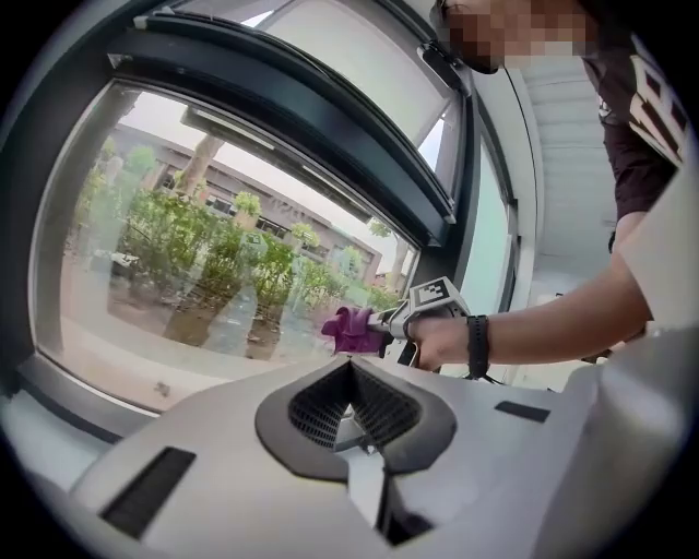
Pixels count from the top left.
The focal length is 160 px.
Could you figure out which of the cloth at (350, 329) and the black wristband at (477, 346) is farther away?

That's the cloth.

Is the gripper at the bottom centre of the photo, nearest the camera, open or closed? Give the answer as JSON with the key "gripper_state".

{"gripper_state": "open"}

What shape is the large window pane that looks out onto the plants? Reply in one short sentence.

The window pane is roughly rectangular with rounded corners.

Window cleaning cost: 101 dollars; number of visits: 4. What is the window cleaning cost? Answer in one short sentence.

The window cleaning cost is 101 dollars.

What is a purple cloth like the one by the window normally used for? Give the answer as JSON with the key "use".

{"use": "wiping and cleaning surfaces"}

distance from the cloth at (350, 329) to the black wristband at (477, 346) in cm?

22.8 centimetres

